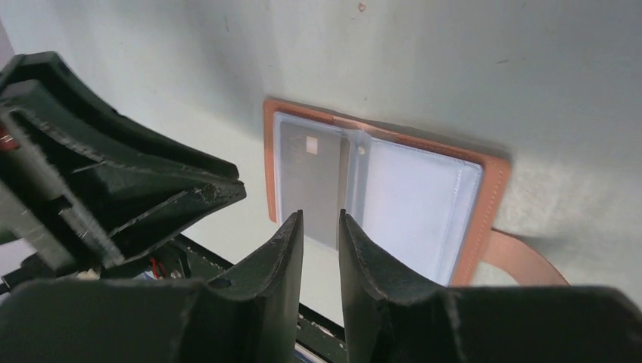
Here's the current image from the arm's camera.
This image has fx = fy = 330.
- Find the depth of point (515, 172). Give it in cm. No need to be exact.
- 16cm
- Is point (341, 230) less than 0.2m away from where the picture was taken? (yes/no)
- yes
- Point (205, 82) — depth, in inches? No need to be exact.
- 10in
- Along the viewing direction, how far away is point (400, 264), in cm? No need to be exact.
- 9cm
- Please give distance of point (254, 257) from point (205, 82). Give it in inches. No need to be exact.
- 8in
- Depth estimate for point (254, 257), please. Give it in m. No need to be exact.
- 0.09m
